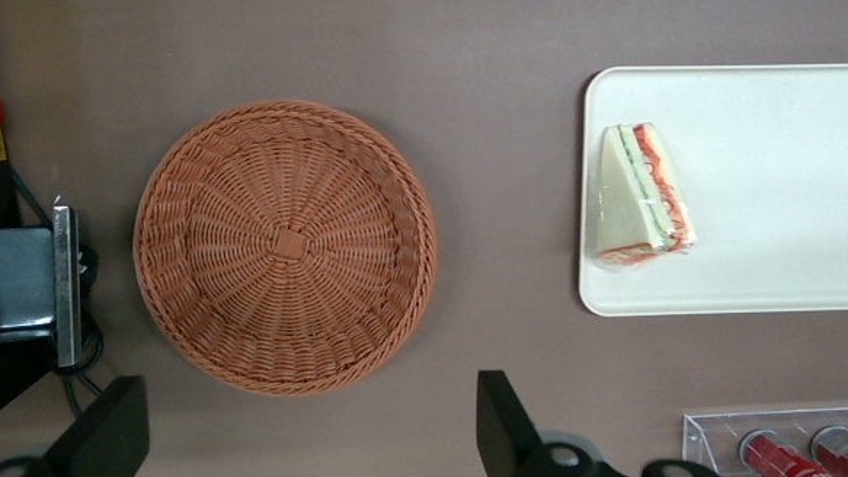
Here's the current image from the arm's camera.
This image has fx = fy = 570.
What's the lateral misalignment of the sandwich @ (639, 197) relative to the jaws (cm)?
right by 24.9 centimeters

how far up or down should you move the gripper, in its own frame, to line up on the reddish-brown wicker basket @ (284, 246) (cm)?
down by 7.3 centimeters

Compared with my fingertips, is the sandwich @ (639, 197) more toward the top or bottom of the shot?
top

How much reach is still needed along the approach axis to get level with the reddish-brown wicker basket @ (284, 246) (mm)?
about 413 millimeters

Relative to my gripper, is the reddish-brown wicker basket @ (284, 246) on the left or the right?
left

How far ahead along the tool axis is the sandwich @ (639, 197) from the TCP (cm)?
about 36.2 centimeters

